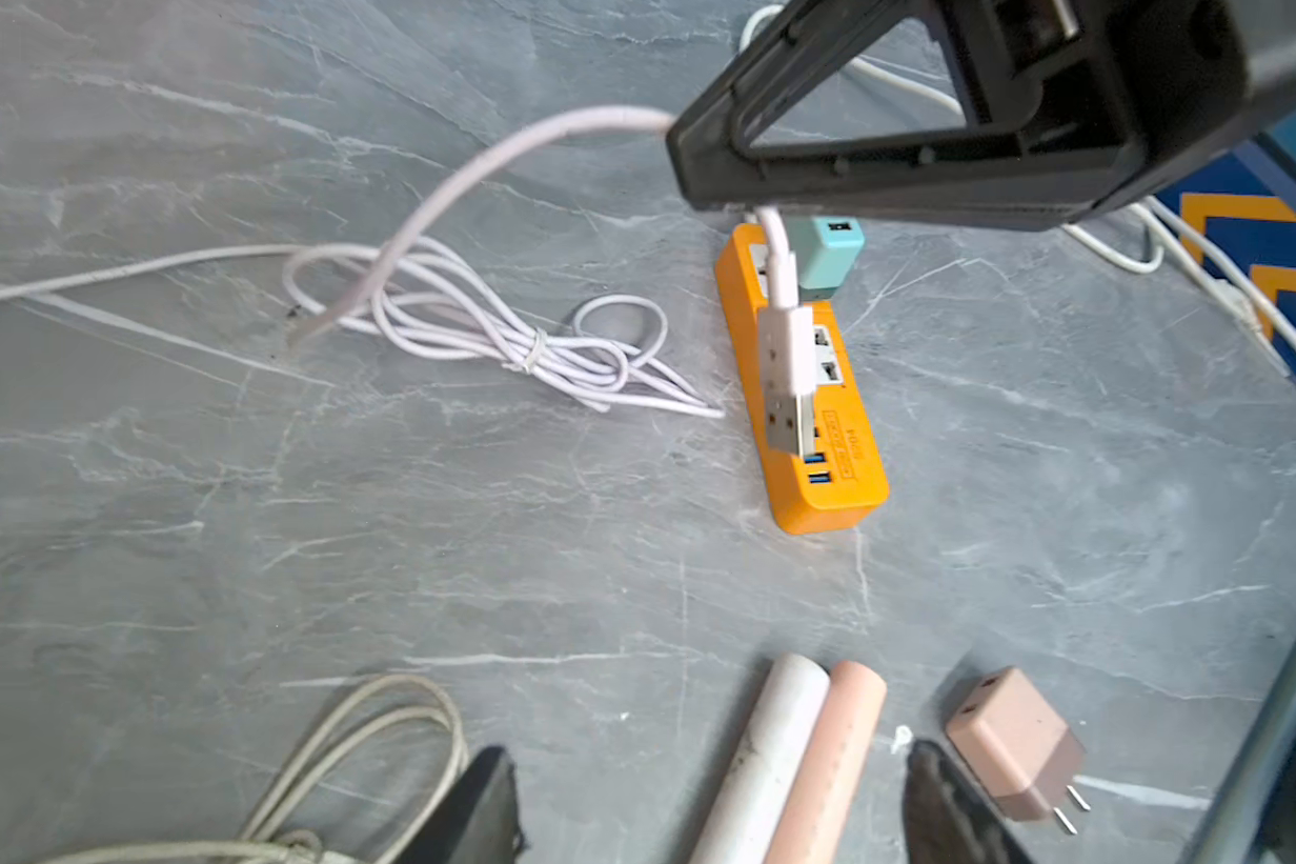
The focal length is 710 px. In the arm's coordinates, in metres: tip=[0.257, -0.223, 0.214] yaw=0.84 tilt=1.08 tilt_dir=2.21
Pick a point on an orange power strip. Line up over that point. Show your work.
Orange power strip: pixel (833, 488)
Spot straight below the gripper: (528, 838)
Offset right in the picture ≈ 0.118 m
Offset up in the picture ≈ 0.130 m
Picture right, in the arm's axes = (cos(yaw), sin(yaw)) = (cos(0.84), sin(0.84)) = (0.667, 0.745)
Picture up, in the arm's axes = (-sin(yaw), cos(yaw)) = (-0.745, 0.667)
Move = offset right × picture right + offset up × picture up = 0.118 × (0.667, 0.745) + 0.130 × (-0.745, 0.667) = (-0.018, 0.175) m
New position = tip + move = (0.257, -0.223) + (-0.018, 0.175) = (0.239, -0.048) m
Distance to move = √((-0.018)² + 0.175²) = 0.176 m
Lined up to begin with (within 0.02 m)? 0.176 ≥ 0.02, so no
